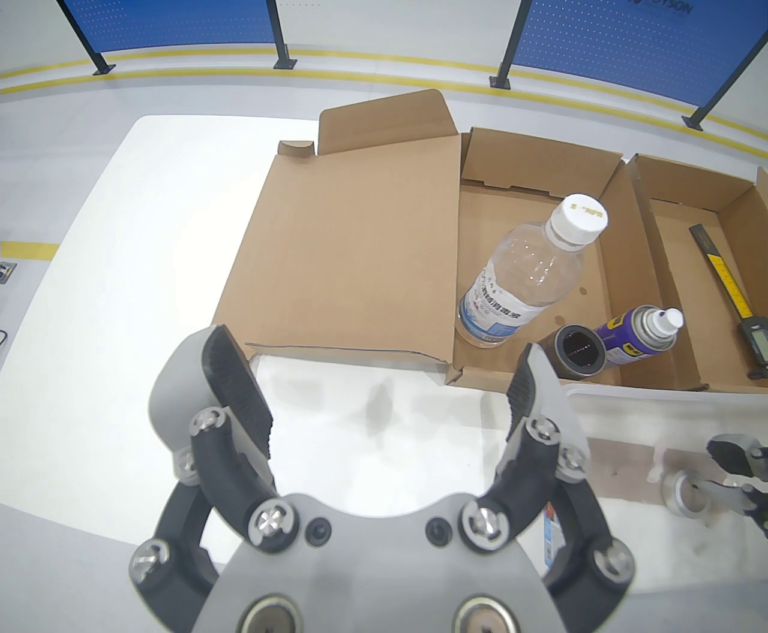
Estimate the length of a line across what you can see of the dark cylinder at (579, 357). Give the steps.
Real size ≈ 4.9 cm
Endpoints: (561, 327), (590, 376)
Size in the image = √((590 − 561)² + (376 − 327)²) = 57 px
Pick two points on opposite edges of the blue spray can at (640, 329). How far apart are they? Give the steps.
Real size ≈ 4.3 cm
Endpoints: (633, 309), (650, 355)
Size in the image = √((650 − 633)² + (355 − 309)²) = 49 px
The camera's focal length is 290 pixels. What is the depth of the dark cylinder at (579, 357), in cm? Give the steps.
Depth = focal length × real size / size in the image = 290 × 4.9 / 57 = 24.9 cm
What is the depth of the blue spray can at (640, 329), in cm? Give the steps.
Depth = focal length × real size / size in the image = 290 × 4.3 / 49 = 25.4 cm
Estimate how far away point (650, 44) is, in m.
1.47
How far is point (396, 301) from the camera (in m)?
0.29
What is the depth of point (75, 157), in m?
1.53
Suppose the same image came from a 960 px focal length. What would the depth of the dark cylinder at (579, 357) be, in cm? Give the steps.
Depth = focal length × real size / size in the image = 960 × 4.9 / 57 = 82.5 cm
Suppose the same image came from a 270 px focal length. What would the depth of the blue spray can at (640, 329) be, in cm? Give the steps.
Depth = focal length × real size / size in the image = 270 × 4.3 / 49 = 23.7 cm
